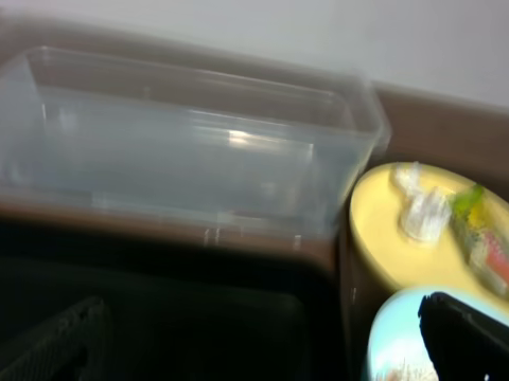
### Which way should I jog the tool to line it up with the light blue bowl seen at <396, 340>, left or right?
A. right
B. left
A. right

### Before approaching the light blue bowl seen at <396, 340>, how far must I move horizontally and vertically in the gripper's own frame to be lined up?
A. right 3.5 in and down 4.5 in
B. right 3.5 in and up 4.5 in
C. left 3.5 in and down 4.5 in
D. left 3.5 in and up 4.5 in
A. right 3.5 in and down 4.5 in

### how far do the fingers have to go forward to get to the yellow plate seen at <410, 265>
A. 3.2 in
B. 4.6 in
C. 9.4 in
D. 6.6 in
D. 6.6 in

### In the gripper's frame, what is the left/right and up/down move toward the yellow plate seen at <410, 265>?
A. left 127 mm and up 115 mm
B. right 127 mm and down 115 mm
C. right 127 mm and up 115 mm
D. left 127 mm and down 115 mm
B. right 127 mm and down 115 mm

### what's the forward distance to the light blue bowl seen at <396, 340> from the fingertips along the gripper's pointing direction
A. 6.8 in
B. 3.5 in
B. 3.5 in

